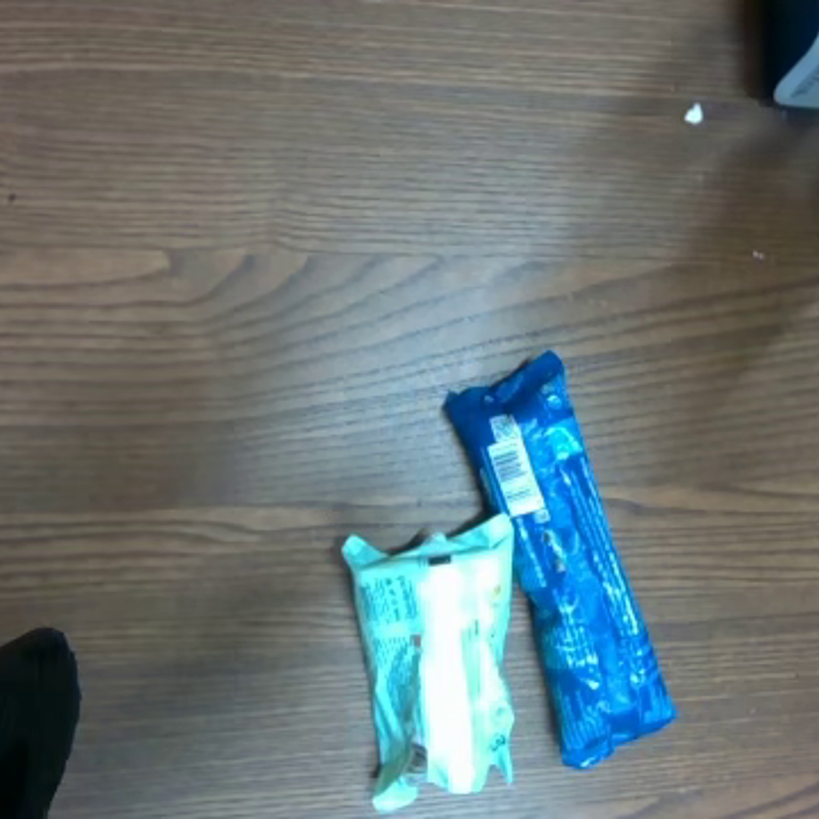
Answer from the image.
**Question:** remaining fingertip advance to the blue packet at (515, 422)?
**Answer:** 0.243 m

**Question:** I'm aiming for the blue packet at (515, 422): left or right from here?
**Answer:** right

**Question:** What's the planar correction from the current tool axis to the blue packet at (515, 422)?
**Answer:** right: 0.028 m; down: 0.087 m

